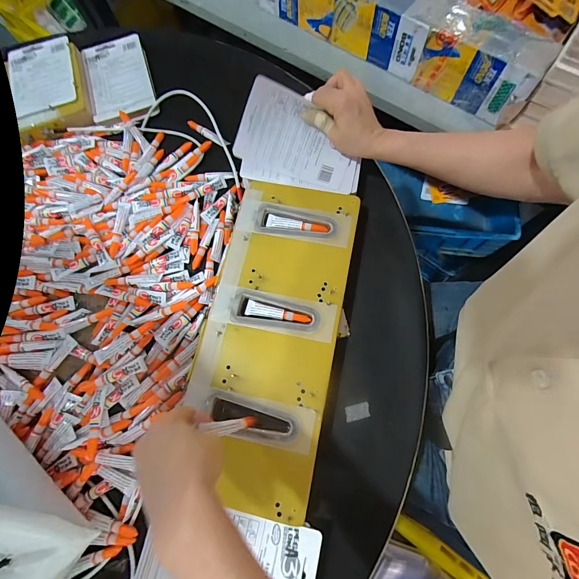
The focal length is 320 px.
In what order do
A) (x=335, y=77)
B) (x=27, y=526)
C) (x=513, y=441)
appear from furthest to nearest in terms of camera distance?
(x=335, y=77) > (x=27, y=526) > (x=513, y=441)

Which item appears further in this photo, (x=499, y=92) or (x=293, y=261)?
(x=499, y=92)

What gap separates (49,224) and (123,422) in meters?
0.33

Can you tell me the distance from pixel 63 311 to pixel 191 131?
13.80 inches

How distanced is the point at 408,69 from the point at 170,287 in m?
0.52

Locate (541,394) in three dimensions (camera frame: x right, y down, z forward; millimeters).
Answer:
(152, 64, 194)

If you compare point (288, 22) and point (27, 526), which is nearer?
point (27, 526)

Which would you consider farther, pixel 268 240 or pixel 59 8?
pixel 59 8

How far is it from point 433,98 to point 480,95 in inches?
2.86

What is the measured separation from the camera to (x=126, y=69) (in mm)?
581

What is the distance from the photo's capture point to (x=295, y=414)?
377 millimetres

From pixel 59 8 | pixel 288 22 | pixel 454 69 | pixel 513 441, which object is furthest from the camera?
pixel 59 8

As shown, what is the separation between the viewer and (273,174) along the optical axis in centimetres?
46.8

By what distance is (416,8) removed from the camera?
0.48 m

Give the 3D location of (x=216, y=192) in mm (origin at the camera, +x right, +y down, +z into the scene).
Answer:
(-116, -155, 509)

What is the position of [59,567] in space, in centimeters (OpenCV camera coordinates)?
(-23.5, 28.3, 32.6)

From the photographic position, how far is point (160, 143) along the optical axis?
537 millimetres

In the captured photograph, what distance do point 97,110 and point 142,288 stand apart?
354 mm

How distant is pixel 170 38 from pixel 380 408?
2.623 feet

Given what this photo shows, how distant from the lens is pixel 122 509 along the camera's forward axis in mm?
386

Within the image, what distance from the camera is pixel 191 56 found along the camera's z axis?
0.65 meters

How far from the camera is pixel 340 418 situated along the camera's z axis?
407mm

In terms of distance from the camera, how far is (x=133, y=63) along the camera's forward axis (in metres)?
0.58
